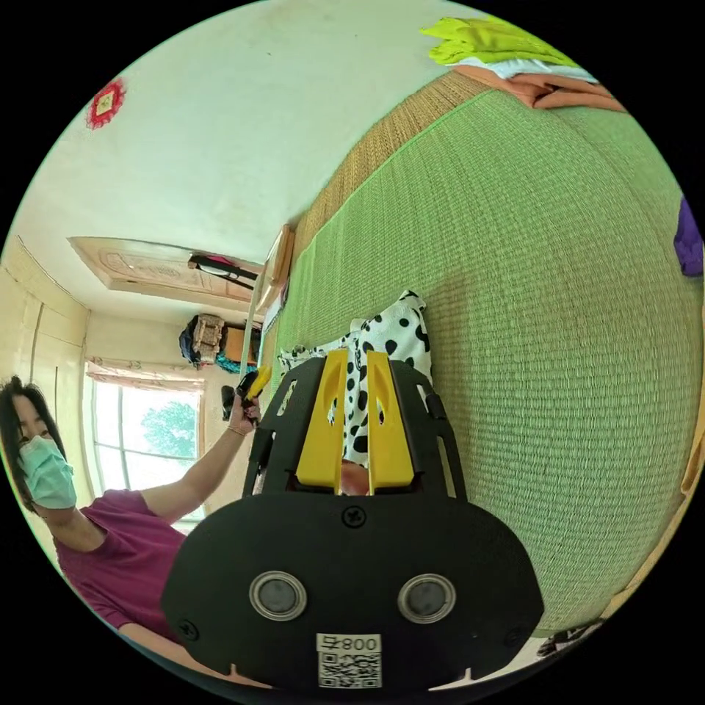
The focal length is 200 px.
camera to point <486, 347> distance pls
about 177 millimeters
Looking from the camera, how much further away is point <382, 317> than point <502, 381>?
about 91 millimeters
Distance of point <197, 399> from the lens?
about 2558 millimeters
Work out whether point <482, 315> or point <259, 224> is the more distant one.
point <259, 224>
